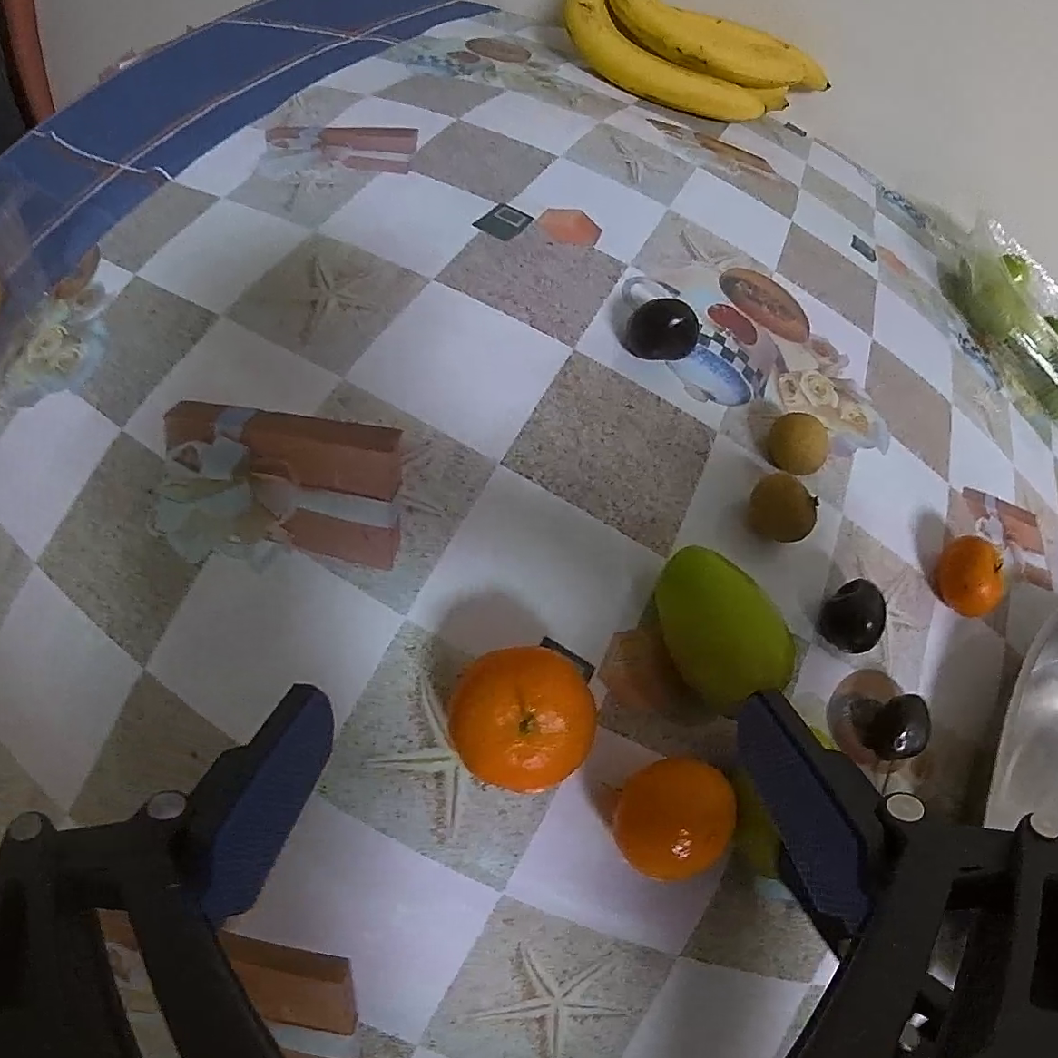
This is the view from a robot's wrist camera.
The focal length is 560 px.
> If each half of the frame held a separate inventory, which half's inventory, right or left, would contain the green mango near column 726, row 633?
right
> To increase the gap between the green mango and the orange near column 524, row 716 by moving only the green mango, do I sweep it right or left in the image?
right
